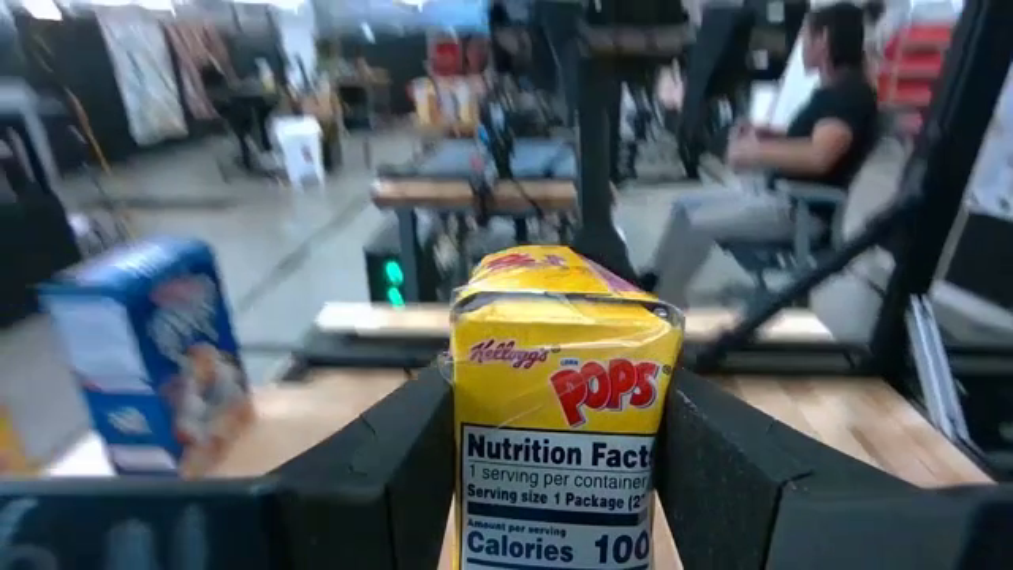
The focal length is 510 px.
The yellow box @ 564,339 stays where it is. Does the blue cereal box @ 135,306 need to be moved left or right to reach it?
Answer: Right.
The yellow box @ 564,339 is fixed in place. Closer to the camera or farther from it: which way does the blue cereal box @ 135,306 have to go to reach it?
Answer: Closer.
